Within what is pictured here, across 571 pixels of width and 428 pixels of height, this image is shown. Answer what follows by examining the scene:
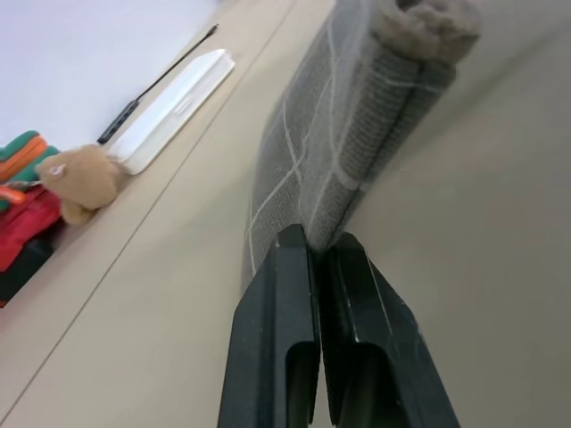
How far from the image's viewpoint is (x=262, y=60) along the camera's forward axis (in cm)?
41.1

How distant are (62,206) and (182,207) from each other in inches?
7.79

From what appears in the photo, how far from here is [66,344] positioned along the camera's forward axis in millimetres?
244

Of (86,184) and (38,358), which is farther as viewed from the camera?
(86,184)

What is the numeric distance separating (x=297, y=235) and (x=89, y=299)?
25.2cm

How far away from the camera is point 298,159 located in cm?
11.0

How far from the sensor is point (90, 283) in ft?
0.941

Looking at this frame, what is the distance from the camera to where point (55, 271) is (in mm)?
356

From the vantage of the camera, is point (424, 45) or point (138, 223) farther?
point (138, 223)

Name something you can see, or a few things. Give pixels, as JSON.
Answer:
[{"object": "pouch", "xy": [358, 134]}]

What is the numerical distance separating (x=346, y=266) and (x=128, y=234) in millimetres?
278

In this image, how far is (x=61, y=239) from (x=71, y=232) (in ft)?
0.061

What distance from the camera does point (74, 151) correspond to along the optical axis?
0.373 metres

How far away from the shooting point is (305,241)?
0.075 m

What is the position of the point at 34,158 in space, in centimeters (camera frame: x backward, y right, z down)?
(-39.8, -28.1, -6.5)

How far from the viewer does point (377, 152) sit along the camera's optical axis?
6.5 centimetres

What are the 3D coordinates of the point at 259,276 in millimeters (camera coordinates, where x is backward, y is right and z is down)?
(-70, -5, 12)

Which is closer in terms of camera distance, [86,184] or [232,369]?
[232,369]
